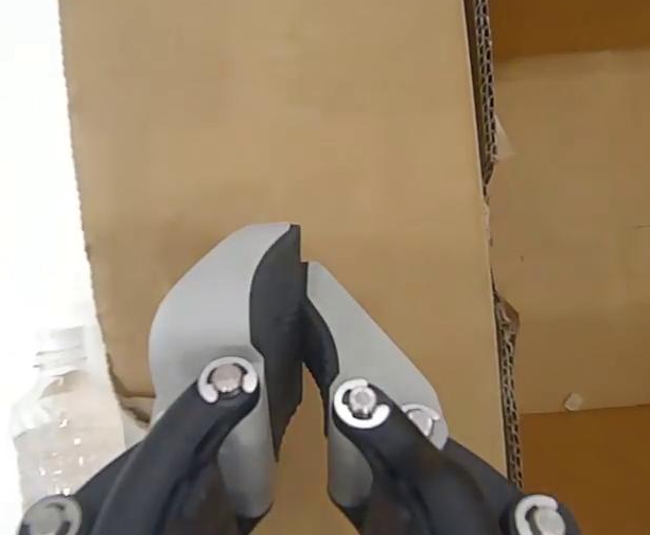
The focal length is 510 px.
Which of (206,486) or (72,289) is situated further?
(72,289)

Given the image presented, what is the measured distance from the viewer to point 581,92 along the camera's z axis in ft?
1.039

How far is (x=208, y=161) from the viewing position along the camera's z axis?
0.529ft

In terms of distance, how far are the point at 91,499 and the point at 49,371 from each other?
303 mm

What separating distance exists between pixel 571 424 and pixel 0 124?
0.423 metres

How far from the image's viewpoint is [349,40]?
164 mm

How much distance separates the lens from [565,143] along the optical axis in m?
0.318

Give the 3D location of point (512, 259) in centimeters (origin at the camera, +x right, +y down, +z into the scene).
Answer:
(11.7, -0.5, 32.0)

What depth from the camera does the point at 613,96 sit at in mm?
316

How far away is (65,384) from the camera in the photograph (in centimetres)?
33.8

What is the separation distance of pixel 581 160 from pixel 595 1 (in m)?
0.097

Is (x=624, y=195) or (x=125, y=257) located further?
(x=624, y=195)

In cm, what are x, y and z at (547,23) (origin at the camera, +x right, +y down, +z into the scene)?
(11.8, -12.9, 27.0)

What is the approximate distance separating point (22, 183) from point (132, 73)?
0.236 metres

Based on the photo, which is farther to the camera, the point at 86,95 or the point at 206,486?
the point at 86,95

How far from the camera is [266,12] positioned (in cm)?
16.1

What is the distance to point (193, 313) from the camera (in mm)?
99
